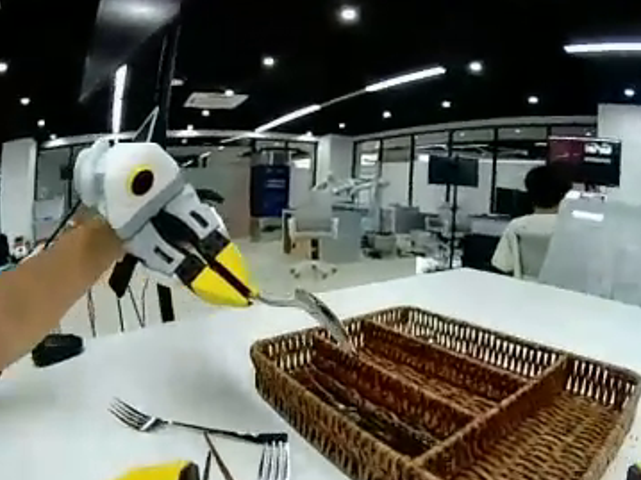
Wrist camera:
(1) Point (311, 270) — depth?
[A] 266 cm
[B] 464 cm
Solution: [B] 464 cm
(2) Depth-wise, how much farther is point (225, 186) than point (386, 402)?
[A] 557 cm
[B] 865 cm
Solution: [A] 557 cm
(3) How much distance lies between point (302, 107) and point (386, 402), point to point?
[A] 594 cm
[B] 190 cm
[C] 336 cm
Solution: [A] 594 cm
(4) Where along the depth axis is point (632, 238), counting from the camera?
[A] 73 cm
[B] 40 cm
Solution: [A] 73 cm
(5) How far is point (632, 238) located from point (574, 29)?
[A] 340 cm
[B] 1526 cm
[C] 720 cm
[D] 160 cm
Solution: [A] 340 cm
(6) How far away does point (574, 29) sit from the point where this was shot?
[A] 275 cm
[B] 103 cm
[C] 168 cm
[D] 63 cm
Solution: [A] 275 cm
